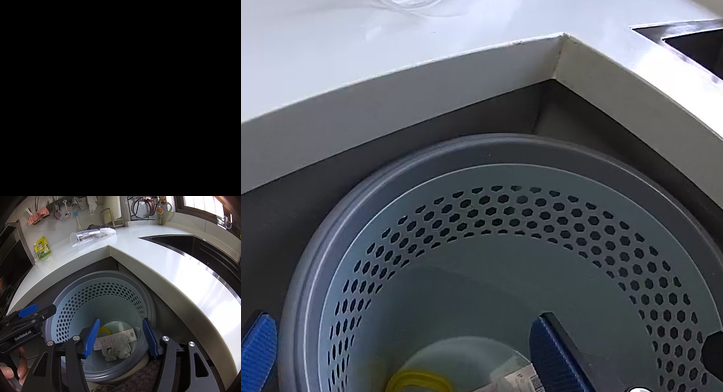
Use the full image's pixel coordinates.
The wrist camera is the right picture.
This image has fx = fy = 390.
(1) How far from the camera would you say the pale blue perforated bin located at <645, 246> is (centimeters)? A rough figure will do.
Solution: Depth: 27 cm.
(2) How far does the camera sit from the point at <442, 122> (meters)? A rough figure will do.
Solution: The camera is 0.23 m from the point at <442, 122>.
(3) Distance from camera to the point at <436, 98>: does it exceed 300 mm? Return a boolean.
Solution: false
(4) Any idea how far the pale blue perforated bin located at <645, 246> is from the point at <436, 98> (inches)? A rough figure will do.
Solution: Straight line: 7 in.
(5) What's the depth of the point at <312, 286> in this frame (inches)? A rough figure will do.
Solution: The camera is 6 in from the point at <312, 286>.
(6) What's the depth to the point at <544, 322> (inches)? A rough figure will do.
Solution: The depth is 4 in.
